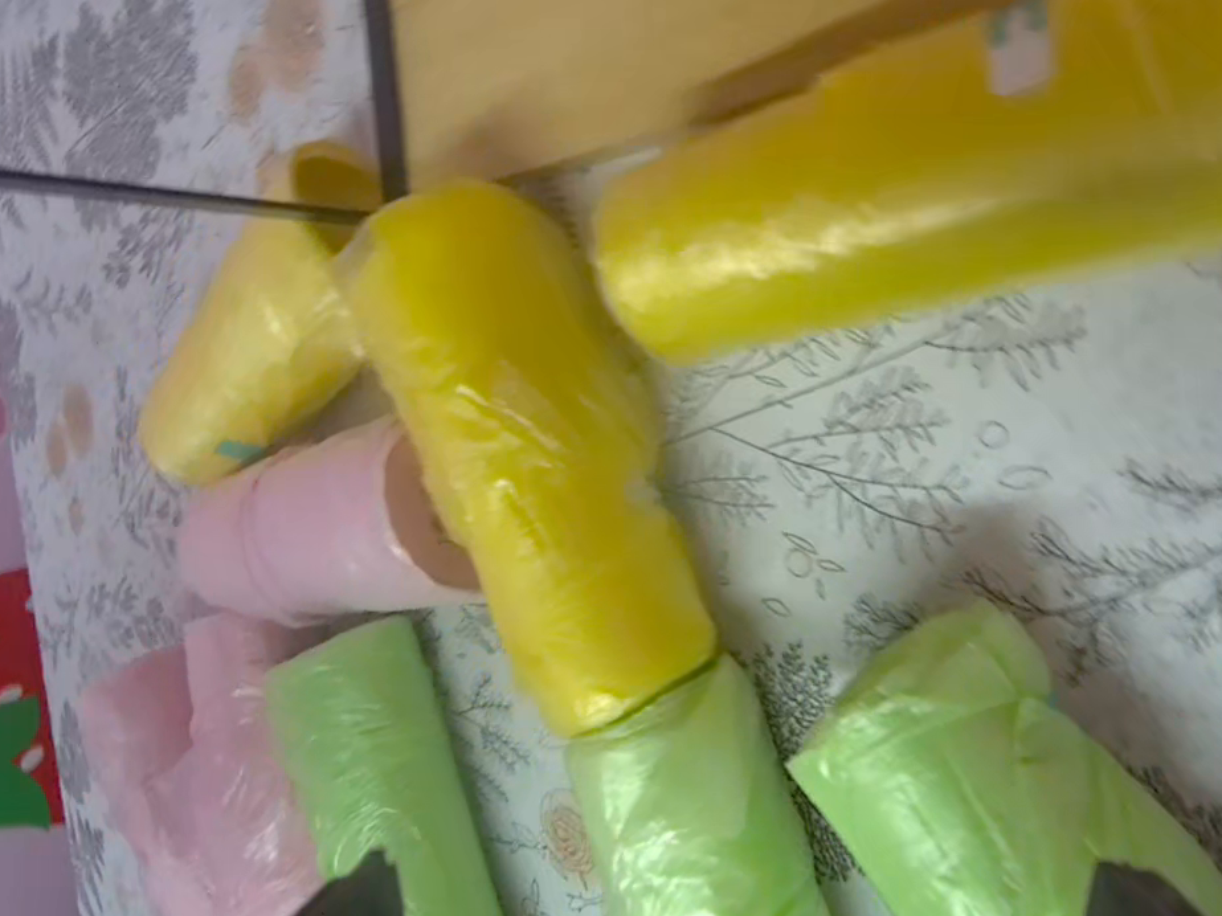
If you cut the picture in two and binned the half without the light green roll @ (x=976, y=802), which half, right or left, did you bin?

left

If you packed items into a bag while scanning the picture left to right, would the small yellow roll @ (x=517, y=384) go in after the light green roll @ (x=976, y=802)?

no

